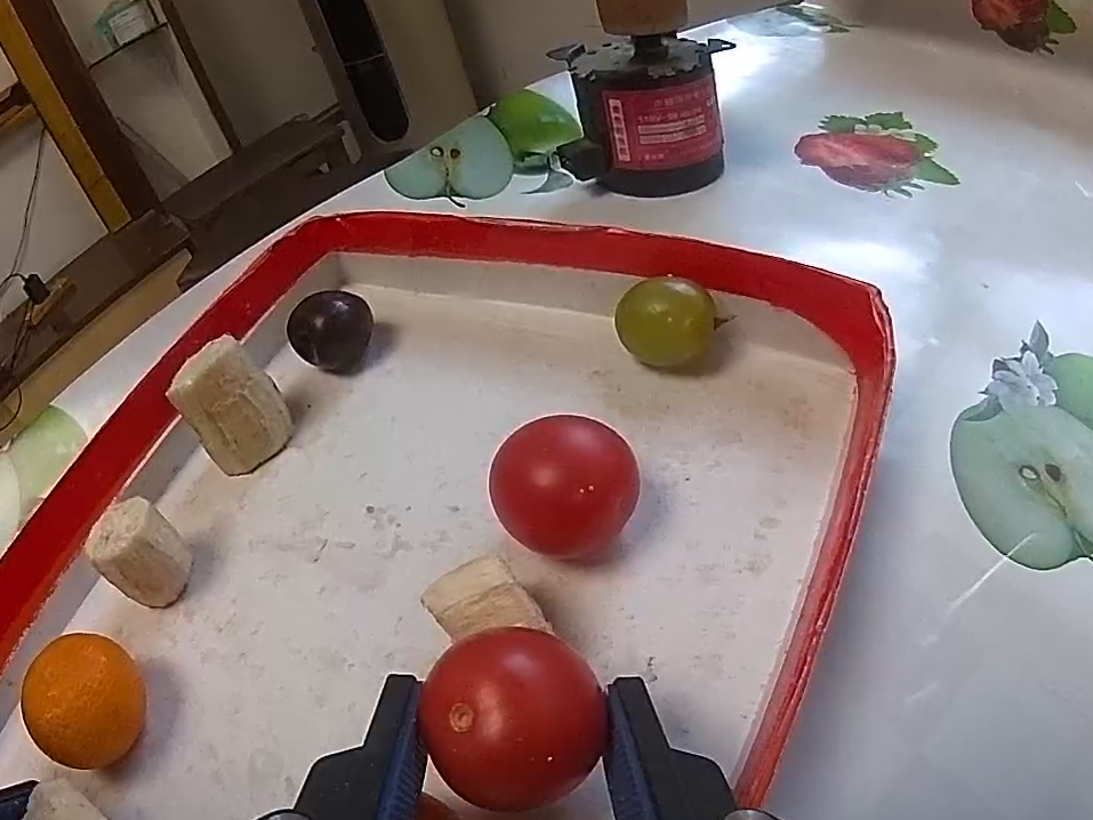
- open gripper how much for the red tomato at [511, 706] (cm)? Tell me briefly.
- 2.9 centimeters or so.
- Looking at this photo, what's the depth of the red tomato at [511, 706] (cm)? Tell me briefly.
- 10.4 centimeters.
